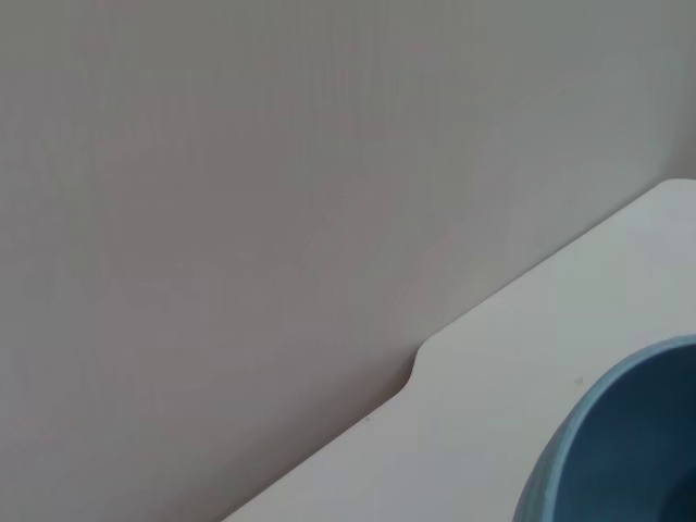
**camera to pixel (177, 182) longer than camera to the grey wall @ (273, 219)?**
no

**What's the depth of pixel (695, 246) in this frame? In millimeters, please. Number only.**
558

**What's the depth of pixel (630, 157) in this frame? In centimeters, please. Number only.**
60.4

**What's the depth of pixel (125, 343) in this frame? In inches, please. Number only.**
11.9

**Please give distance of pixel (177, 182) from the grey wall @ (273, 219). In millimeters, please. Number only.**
60

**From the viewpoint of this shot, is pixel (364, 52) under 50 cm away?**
yes

